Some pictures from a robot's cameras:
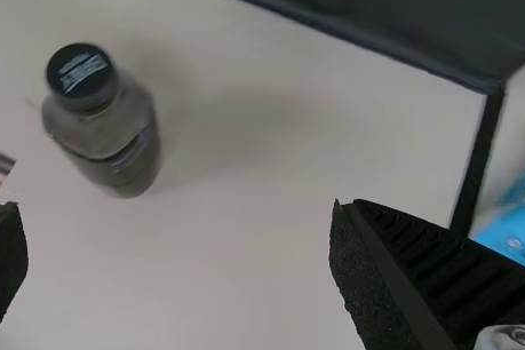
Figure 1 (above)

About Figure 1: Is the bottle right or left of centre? left
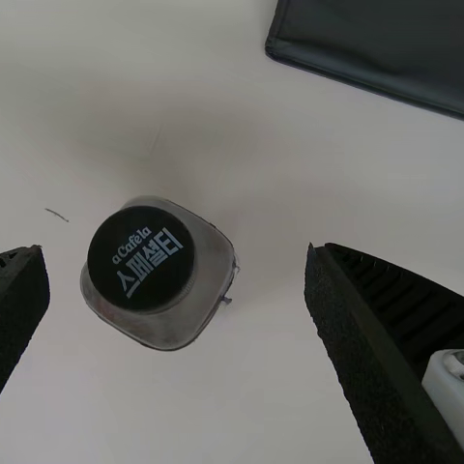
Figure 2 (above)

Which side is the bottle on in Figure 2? left
